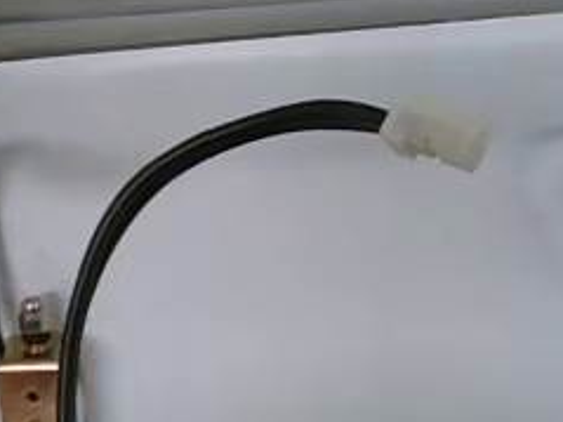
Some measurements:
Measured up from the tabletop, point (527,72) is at 0.0 inches.
